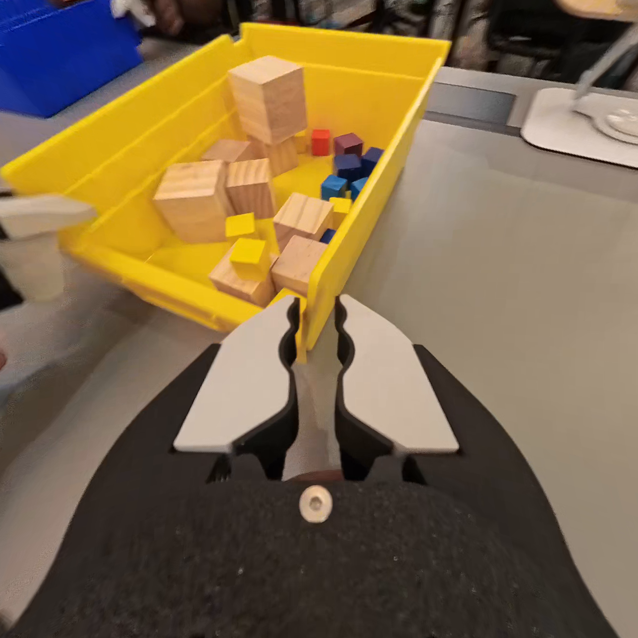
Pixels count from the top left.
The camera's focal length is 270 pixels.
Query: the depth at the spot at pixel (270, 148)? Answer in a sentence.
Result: From the lens, the spot at pixel (270, 148) is about 28.1 cm away.
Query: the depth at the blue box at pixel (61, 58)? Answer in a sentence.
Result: From the lens, the blue box at pixel (61, 58) is about 44.0 cm away.
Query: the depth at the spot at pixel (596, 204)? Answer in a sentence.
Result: From the lens, the spot at pixel (596, 204) is about 27.0 cm away.
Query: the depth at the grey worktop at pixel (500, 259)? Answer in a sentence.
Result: From the lens, the grey worktop at pixel (500, 259) is about 24.1 cm away.
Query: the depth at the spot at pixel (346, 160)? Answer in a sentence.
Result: From the lens, the spot at pixel (346, 160) is about 27.6 cm away.
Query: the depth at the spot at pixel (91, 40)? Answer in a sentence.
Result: From the lens, the spot at pixel (91, 40) is about 46.7 cm away.
